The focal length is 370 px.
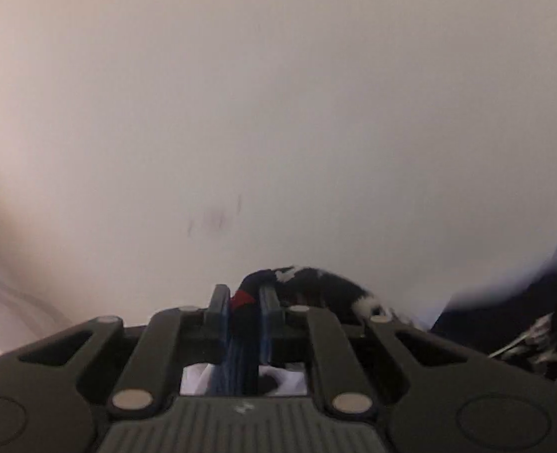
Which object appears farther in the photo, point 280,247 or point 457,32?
point 280,247

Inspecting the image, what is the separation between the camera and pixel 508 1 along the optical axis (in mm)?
230

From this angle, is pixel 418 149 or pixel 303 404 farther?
pixel 418 149

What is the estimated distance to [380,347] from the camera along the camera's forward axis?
0.083 metres

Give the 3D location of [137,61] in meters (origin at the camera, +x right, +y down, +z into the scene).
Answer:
(-0.145, -0.172, 0.340)

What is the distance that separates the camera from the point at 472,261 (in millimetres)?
363

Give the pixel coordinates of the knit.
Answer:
[315, 283]

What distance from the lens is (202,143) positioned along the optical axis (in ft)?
1.211

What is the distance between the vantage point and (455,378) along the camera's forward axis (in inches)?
2.48

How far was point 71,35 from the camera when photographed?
0.336 metres

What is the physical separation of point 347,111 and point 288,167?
81 mm

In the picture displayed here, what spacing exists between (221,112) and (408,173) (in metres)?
0.189

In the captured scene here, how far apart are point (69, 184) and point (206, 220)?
21.4 cm

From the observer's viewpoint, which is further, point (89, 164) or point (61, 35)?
point (89, 164)

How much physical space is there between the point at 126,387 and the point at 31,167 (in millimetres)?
536

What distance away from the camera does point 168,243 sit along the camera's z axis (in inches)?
17.63

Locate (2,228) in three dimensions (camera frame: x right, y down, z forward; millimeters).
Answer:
(-516, 6, 556)

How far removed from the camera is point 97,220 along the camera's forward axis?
1.536ft
